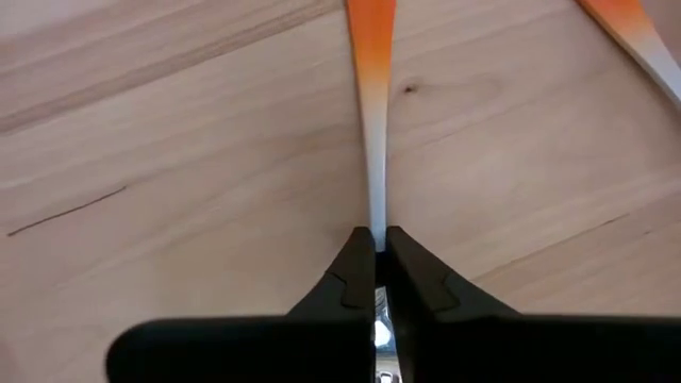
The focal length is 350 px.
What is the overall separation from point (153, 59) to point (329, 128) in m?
0.05

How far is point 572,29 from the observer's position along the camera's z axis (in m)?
0.10

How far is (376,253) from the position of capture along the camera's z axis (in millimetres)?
90

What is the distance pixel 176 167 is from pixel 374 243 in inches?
2.33

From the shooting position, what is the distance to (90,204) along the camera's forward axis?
3.79 inches

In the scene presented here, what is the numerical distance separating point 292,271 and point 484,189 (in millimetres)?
64

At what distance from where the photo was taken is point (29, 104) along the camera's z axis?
0.303 feet

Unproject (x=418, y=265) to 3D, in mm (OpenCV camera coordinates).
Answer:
(18, 16, 77)

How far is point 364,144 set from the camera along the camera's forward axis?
0.10 meters

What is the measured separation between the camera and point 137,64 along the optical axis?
9.4cm

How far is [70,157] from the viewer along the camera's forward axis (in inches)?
3.73

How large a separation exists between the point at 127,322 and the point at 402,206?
8.8 centimetres

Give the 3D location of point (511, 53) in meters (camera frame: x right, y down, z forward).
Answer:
(0.052, -0.041, 0.102)

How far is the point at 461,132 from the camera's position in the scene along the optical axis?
10.3 centimetres

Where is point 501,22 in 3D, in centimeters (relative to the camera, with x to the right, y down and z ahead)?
(4.9, -5.0, 10.1)

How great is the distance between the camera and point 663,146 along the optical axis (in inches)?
4.32

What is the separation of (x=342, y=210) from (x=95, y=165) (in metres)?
0.07
